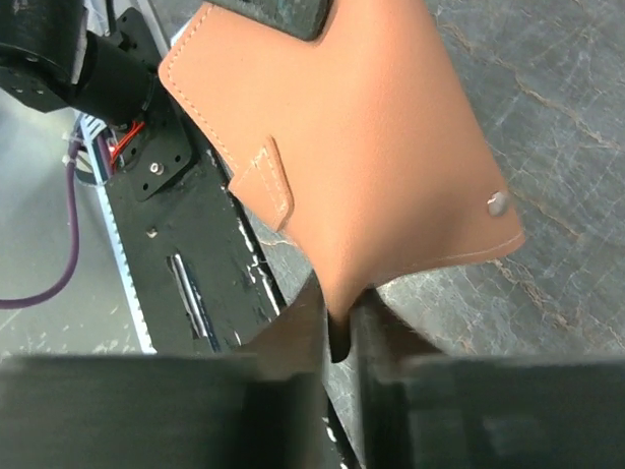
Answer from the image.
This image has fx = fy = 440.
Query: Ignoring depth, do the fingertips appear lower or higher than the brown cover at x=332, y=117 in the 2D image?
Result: Lower.
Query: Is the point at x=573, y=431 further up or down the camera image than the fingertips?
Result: Down.
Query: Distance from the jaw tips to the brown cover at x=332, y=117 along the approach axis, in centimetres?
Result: 0.9 centimetres.
